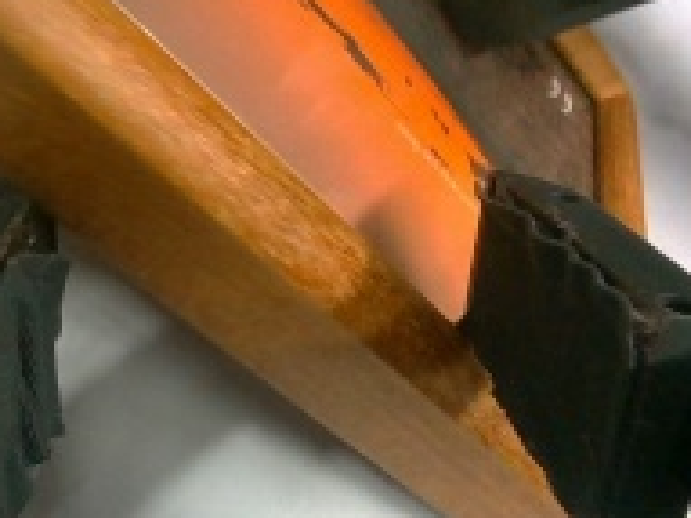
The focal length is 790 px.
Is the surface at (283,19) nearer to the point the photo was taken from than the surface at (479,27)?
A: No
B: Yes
B: Yes
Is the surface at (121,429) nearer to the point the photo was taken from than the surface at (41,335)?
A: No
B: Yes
A: No
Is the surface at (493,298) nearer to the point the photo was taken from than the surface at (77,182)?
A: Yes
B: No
B: No
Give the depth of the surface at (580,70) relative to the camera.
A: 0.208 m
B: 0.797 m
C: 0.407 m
A: 0.208 m
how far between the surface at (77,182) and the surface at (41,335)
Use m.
0.016 m
